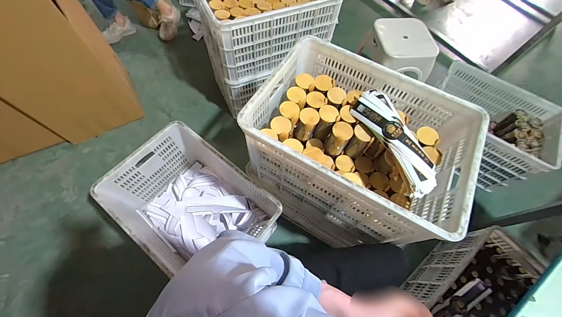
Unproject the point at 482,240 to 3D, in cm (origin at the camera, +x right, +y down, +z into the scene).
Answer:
(83.9, 33.8, 98.6)

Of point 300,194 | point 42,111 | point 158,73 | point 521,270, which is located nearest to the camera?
point 300,194

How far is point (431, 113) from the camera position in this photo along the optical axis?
0.773 m

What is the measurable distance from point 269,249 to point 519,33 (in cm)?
232.8

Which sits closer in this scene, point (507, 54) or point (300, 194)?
point (300, 194)

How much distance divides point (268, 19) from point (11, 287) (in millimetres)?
1560

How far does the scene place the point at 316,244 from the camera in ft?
3.759

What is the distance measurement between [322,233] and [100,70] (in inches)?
51.38

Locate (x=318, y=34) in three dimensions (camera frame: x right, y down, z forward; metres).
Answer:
(0.182, -0.595, 1.140)

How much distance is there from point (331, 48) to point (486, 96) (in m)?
1.261

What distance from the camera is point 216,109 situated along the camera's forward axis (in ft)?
4.665

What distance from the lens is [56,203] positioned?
1.166 meters

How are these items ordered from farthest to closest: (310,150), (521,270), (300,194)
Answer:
(521,270) > (300,194) > (310,150)

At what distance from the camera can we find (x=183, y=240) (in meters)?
1.059

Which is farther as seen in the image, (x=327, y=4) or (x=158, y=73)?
(x=158, y=73)

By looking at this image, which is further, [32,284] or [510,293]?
[32,284]

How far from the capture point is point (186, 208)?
113.7 centimetres

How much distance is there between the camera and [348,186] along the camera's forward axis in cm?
57.8

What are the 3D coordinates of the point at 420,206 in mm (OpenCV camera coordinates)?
(455, 158, 775)

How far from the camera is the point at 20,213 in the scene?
113.0cm

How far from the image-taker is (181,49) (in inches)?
66.16

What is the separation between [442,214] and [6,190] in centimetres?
186.4

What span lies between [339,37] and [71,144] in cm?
195.0
